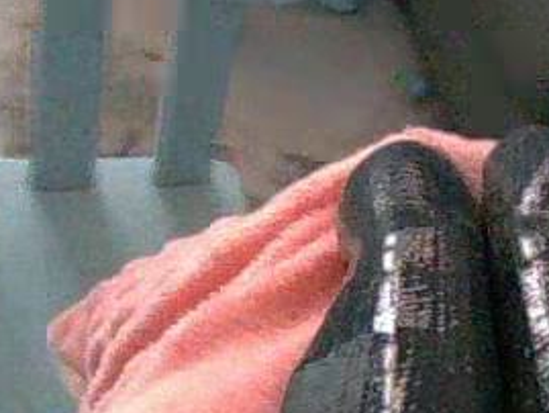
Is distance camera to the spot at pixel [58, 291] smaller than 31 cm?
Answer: No.
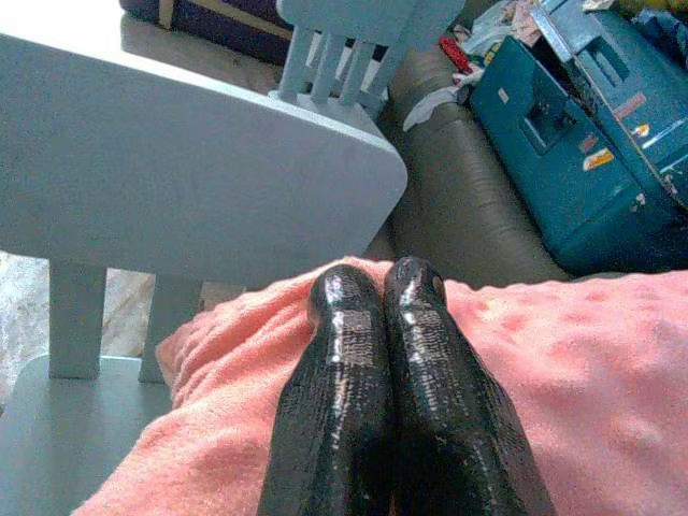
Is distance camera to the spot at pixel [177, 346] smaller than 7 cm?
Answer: No.
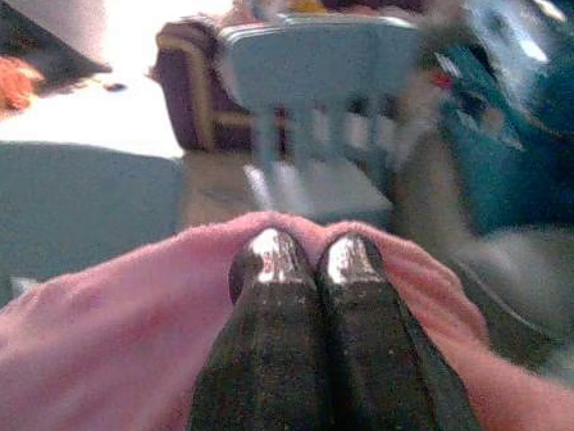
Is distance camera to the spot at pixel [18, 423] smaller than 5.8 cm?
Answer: No.
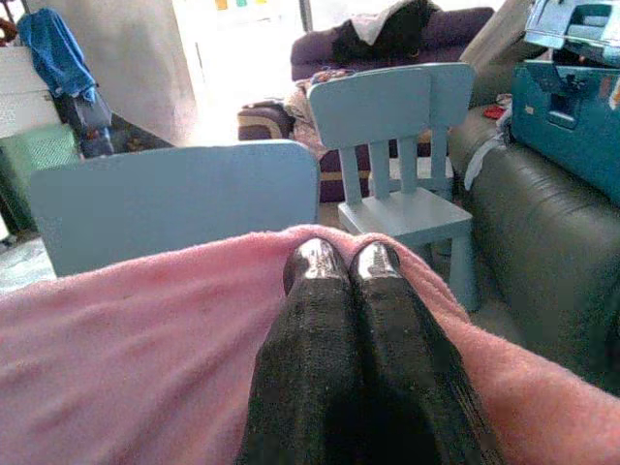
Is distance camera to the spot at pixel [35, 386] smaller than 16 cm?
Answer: Yes.
